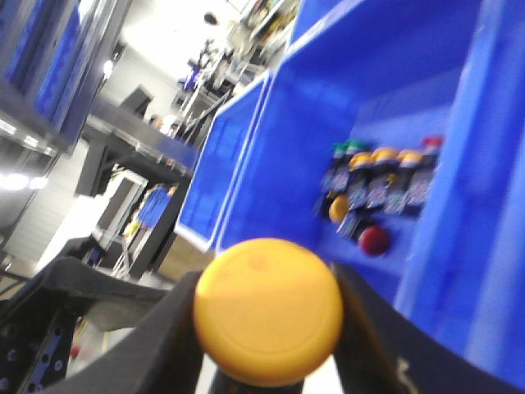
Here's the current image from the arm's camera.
Can you tell whether the yellow button at x=268, y=308 is broader than 4 inches?
(A) No (B) Yes
Answer: (A) No
Can you tell me whether the big blue crate at x=199, y=221 or the yellow button at x=268, y=308 is closer to the camera?
(A) the yellow button (B) the big blue crate
Answer: (A) the yellow button
Is the dark red button at x=374, y=240 small enough across to fit a 3 inches opening?
(A) No (B) Yes
Answer: (B) Yes
Estimate how far the big blue crate at x=199, y=221 lies from the dark red button at x=374, y=240 in the physical scene.
(A) 75 inches (B) 44 inches (C) 14 inches (D) 25 inches
Answer: (D) 25 inches
